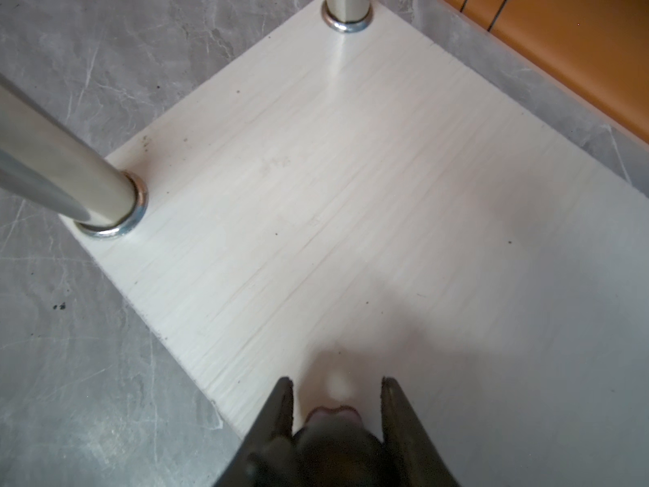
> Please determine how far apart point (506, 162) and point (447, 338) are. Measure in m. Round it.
~0.09m
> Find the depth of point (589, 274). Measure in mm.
~118mm
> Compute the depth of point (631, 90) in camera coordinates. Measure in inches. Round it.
~9in
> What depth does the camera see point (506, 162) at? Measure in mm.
~133mm
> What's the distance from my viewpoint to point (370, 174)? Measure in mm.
~131mm
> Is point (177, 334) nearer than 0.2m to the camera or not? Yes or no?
Yes
